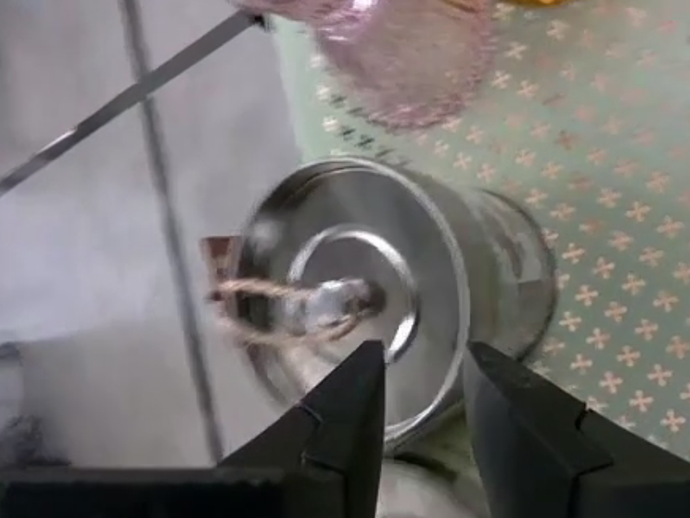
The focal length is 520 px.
the silvery jar holder at (348, 297) along-axis offset from fingertips (centimeters): 2.3
fingertip aim correction toward the silvery jar holder at (348, 297) (centimeters; positive means right and up): -1.9, 0.9
